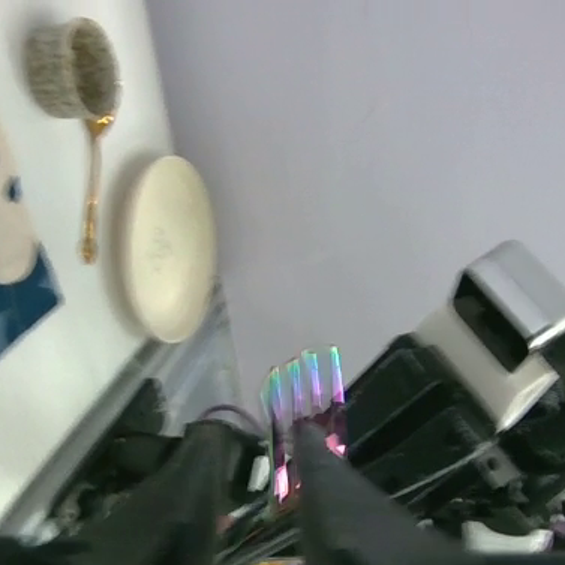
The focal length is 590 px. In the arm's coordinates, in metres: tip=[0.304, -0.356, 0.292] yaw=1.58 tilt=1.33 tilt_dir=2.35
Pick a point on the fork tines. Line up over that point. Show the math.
Fork tines: pixel (304, 385)
Going straight down, the gripper lands: left of the picture
Offset right in the picture ~ 0.009 m
Offset up in the picture ~ 0.012 m
Picture right, in the arm's axes = (cos(yaw), sin(yaw)) = (cos(1.58), sin(1.58)) = (-0.009, 1.000)
Picture up, in the arm's axes = (-sin(yaw), cos(yaw)) = (-1.000, -0.009)
Move = offset right * picture right + offset up * picture up = 0.009 * (-0.009, 1.000) + 0.012 * (-1.000, -0.009) = (-0.012, 0.009) m
Goal = tip + move = (0.304, -0.356) + (-0.012, 0.009) = (0.292, -0.347) m
Distance to move = sqrt((-0.012)**2 + 0.009**2) = 0.015 m
Already lined up (within 0.02 m)? 0.015 < 0.02, so yes
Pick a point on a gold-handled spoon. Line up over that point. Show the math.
Gold-handled spoon: pixel (90, 189)
Going straight down, the gripper lands: left of the picture
Offset right in the picture ~ 0.321 m
Offset up in the picture ~ 0.127 m
Picture right, in the arm's axes = (cos(yaw), sin(yaw)) = (cos(1.58), sin(1.58)) = (-0.009, 1.000)
Picture up, in the arm's axes = (-sin(yaw), cos(yaw)) = (-1.000, -0.009)
Move = offset right * picture right + offset up * picture up = 0.321 * (-0.009, 1.000) + 0.127 * (-1.000, -0.009) = (-0.130, 0.320) m
Goal = tip + move = (0.304, -0.356) + (-0.130, 0.320) = (0.174, -0.036) m
Distance to move = sqrt((-0.130)**2 + 0.320**2) = 0.345 m
Already lined up (within 0.02 m)? 0.345 >= 0.02, so no
